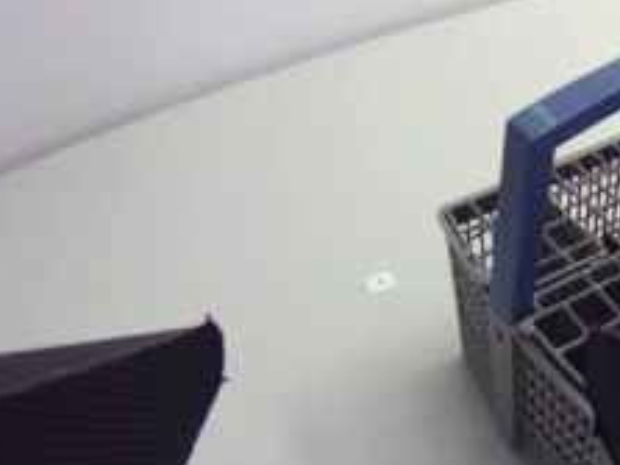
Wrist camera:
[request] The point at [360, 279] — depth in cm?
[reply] 45.3cm
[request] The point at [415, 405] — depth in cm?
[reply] 36.5cm
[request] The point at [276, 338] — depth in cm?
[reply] 43.0cm
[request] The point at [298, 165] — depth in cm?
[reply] 57.7cm
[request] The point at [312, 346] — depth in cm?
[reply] 41.9cm
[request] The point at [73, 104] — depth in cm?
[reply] 70.4cm
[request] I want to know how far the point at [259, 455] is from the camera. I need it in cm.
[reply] 36.4cm
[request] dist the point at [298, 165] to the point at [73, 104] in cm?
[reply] 31.4cm
